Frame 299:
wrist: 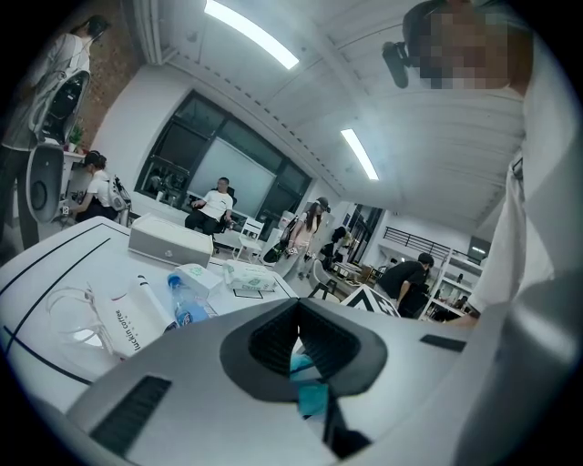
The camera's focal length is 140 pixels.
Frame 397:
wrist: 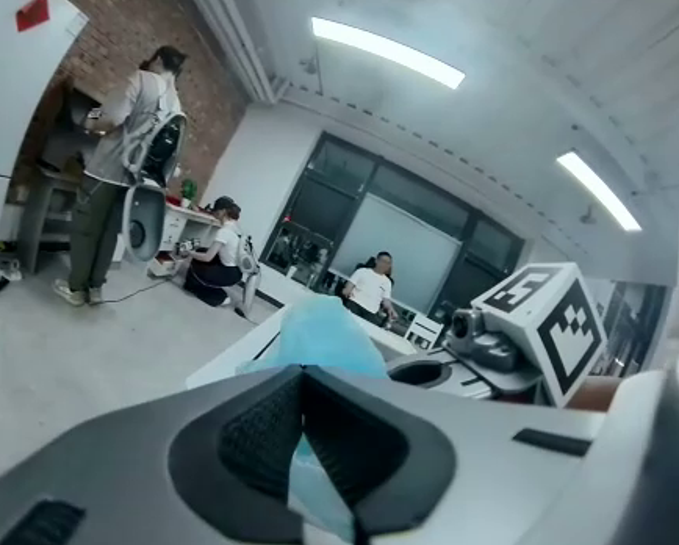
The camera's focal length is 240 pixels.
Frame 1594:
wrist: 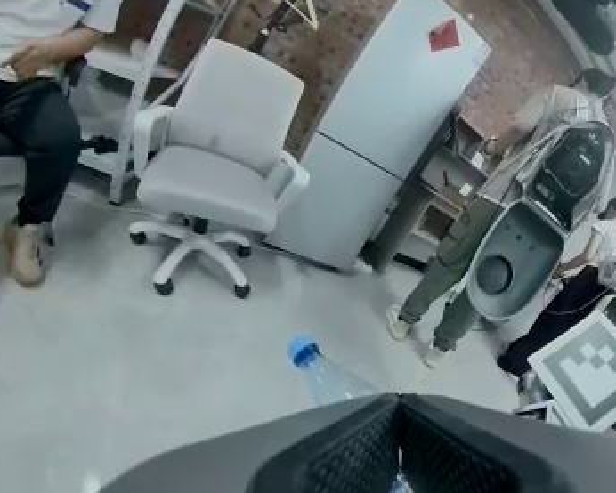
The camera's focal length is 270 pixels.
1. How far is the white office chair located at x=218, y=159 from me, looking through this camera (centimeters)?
114
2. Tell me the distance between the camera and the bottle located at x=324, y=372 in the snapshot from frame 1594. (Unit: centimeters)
26
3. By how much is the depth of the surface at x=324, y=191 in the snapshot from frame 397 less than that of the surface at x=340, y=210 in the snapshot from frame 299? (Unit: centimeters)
138
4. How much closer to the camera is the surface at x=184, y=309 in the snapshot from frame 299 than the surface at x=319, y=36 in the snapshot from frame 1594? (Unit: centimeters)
128
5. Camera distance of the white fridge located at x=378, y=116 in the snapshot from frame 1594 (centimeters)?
116
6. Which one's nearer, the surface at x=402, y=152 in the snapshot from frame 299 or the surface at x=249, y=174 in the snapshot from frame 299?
surface at x=402, y=152 in the snapshot from frame 299
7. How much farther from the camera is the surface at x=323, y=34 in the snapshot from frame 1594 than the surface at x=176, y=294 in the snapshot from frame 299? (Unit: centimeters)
123
